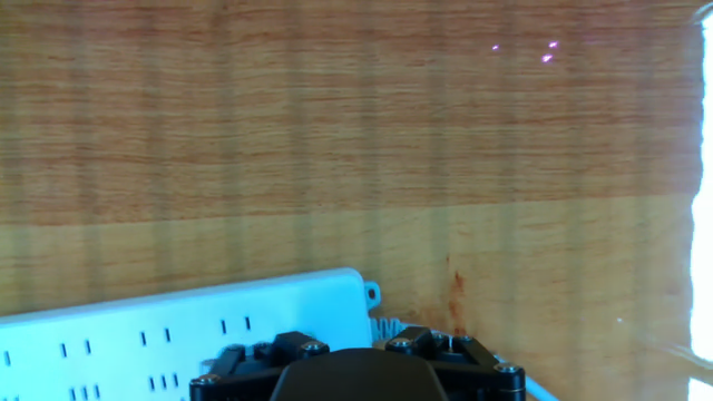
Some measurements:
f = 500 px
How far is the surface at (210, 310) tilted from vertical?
88°
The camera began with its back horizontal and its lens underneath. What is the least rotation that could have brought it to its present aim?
5°
